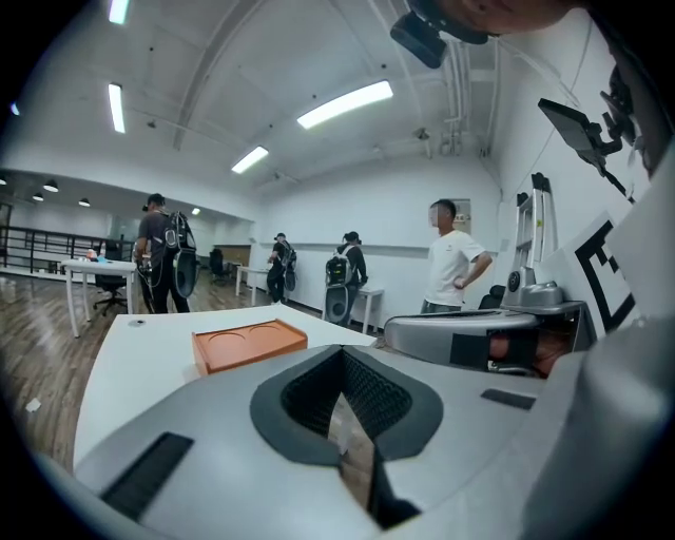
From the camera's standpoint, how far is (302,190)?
11.774 ft

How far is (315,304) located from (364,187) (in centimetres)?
253.0

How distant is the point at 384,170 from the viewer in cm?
255.1

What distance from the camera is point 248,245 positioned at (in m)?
4.552

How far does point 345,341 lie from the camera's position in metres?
0.552

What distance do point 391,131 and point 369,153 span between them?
58.3 centimetres

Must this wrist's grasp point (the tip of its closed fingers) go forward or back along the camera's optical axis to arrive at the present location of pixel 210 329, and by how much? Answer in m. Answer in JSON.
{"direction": "forward", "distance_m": 0.323}

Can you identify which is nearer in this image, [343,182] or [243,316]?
[243,316]

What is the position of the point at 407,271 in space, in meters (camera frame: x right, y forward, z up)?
(1.073, 2.417, -0.060)

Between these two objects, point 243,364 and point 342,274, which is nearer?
point 243,364

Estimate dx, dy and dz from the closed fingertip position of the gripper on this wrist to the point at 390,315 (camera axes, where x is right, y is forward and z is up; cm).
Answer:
(83.8, 242.0, -74.8)

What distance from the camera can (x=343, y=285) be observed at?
6.187 feet

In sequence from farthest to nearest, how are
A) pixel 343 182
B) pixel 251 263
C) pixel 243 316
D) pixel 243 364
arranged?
pixel 251 263
pixel 343 182
pixel 243 316
pixel 243 364

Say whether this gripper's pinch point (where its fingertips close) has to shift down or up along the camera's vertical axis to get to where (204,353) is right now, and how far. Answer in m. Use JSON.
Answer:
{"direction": "down", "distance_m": 0.108}

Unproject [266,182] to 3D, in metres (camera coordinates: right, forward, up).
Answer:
(-2.002, 3.820, 2.314)

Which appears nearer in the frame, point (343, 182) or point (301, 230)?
point (343, 182)

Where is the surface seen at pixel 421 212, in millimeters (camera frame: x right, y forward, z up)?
(1260, 2246, 859)

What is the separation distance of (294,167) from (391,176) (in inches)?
86.78

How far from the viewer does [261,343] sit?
320 mm

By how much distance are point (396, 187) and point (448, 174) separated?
87.9cm

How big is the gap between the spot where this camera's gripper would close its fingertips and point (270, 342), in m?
0.306

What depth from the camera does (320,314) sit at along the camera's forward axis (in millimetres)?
3108

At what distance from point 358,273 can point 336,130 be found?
2410 millimetres

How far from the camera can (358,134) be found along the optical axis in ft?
7.254

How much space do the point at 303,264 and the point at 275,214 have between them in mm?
1761

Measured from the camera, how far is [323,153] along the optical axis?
2771 millimetres

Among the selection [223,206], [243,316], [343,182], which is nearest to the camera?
[243,316]
